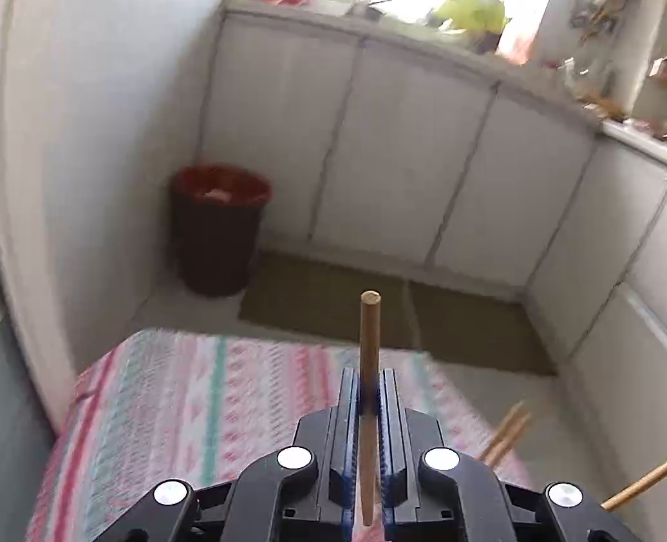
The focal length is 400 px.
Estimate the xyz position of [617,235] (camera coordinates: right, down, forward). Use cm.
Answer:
(77.7, -10.6, 89.1)

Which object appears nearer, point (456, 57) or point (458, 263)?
point (456, 57)

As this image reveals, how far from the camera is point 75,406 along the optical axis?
0.40m

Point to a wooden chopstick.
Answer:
(367, 340)

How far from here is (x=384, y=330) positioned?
110.5 centimetres

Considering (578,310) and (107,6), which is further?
(578,310)

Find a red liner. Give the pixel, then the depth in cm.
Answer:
(201, 178), 105.1 cm

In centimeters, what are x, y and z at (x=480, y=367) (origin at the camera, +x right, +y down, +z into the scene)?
(41.5, 27.4, 105.0)

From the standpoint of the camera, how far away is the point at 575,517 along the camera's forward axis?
0.05 metres

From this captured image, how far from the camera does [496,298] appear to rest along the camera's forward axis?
1.36 m

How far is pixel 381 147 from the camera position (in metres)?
1.09

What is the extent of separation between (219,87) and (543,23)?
1339 mm

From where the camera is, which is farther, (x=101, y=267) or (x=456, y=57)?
(x=456, y=57)

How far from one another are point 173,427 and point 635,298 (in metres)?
1.02

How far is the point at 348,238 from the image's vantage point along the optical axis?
125.8 centimetres

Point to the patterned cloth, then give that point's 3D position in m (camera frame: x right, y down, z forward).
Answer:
[179,417], at (-0.192, 0.176, 0.437)

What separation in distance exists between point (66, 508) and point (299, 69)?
1065mm

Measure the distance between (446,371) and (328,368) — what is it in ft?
1.84

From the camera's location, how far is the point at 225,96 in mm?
1025

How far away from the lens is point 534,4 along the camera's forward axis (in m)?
1.27
